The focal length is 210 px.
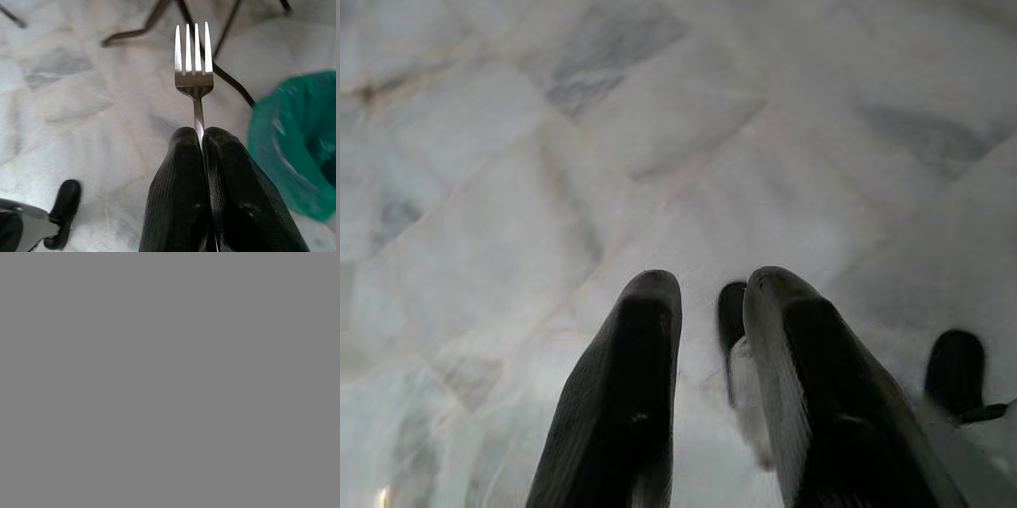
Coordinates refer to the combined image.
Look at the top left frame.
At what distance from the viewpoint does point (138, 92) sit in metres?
0.759

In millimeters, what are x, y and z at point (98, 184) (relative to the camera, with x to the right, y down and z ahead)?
(-211, 192, 654)

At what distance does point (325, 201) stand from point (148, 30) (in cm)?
61.0

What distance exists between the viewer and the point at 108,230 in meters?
0.611

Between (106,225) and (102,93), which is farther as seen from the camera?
(102,93)

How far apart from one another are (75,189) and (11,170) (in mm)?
243

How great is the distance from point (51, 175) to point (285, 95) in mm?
696

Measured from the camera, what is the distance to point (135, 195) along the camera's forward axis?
63.9cm

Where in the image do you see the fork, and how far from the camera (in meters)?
[194,81], 0.120 meters

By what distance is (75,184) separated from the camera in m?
0.639

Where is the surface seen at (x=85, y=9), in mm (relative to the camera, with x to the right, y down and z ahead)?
(-347, -483, 895)

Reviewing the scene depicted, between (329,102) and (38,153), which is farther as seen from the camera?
(38,153)

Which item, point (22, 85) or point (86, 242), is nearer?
point (86, 242)

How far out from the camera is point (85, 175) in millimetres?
665

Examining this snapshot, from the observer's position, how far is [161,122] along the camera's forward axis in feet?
2.333

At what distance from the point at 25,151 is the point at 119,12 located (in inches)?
25.65

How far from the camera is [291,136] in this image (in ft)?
1.335

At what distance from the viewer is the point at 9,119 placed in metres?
0.750
